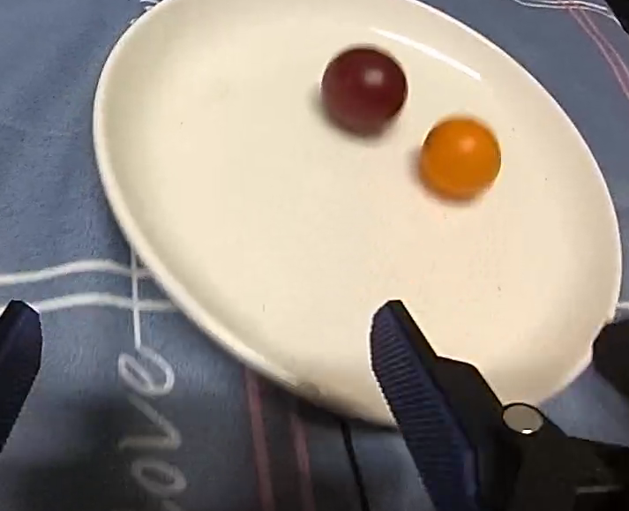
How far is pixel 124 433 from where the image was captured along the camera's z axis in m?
0.163

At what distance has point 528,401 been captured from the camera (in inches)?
6.93

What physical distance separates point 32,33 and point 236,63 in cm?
11.4

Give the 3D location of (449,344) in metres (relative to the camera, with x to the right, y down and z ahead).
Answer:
(0.056, 0.037, 0.216)

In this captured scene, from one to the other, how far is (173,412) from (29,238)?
0.279 feet

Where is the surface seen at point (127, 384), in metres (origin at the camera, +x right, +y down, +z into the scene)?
(-0.061, 0.045, 0.171)

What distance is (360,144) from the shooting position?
0.260 m

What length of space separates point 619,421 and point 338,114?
208 millimetres

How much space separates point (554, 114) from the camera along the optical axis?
28.8 centimetres

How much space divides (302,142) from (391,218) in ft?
0.179

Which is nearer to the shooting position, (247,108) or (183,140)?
(183,140)

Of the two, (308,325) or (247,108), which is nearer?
(308,325)

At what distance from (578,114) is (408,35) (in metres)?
0.148

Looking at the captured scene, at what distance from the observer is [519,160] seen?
0.289m

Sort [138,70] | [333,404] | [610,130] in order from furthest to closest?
[610,130]
[138,70]
[333,404]

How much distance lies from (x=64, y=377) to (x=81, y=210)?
0.069 m

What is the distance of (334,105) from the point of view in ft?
0.825

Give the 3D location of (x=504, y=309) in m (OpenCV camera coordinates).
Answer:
(0.086, 0.026, 0.233)

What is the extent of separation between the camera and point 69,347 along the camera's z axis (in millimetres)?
170

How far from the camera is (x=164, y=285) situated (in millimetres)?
157

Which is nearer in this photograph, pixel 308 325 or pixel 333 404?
pixel 333 404

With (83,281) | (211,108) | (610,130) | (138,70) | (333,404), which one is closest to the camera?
(333,404)

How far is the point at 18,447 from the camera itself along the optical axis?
14.7 centimetres
